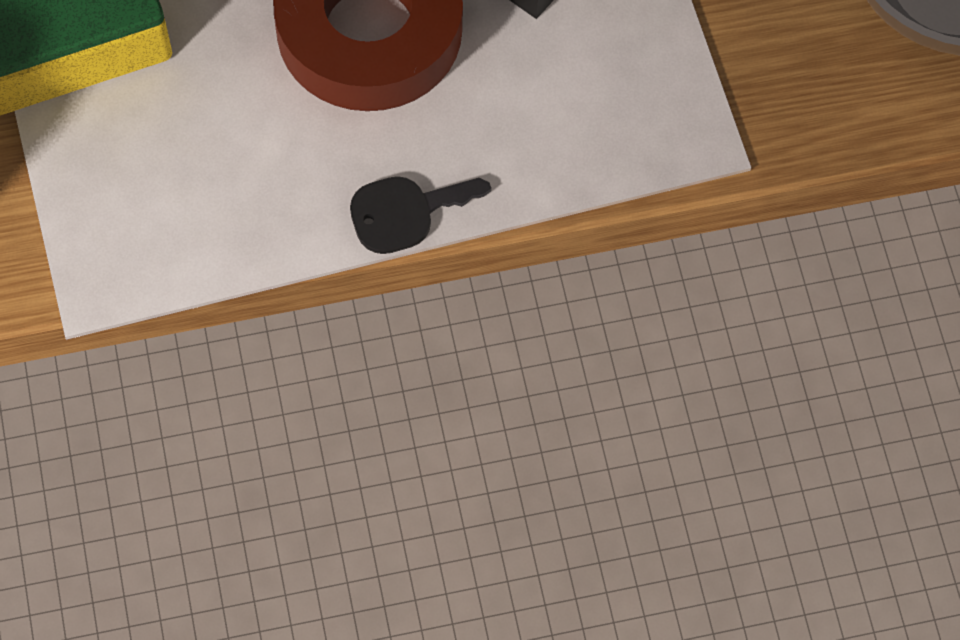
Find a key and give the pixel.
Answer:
(404, 210)

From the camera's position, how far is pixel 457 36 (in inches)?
31.84

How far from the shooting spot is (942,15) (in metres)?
0.83

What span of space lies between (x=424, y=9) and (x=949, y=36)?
0.19 meters

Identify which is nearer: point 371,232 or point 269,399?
point 371,232

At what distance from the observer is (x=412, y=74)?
79.7 cm

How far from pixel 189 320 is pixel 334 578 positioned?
2.469 ft

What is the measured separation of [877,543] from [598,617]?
0.20 m

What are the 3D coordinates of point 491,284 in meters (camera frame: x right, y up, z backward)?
(0.008, 0.026, -1.617)

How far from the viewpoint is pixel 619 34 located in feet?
2.71

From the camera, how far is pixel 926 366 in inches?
62.92

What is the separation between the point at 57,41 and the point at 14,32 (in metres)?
0.02

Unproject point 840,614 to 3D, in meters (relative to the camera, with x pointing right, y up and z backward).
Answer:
(0.246, -0.201, -1.529)

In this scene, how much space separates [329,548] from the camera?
1540 millimetres

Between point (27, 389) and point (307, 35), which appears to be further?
point (27, 389)

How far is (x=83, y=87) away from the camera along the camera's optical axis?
812 mm

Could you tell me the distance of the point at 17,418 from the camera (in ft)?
5.16
